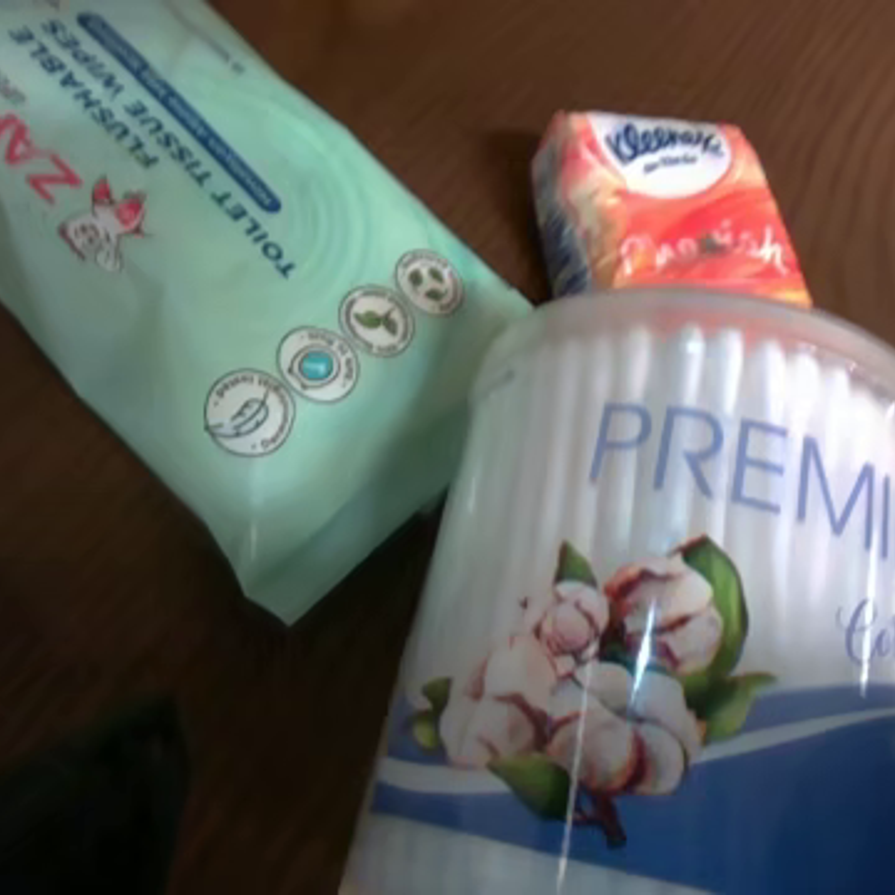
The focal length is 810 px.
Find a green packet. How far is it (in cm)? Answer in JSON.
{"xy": [252, 299], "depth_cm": 13.7}
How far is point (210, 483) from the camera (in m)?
0.128
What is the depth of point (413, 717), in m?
0.095
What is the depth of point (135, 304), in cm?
13.0
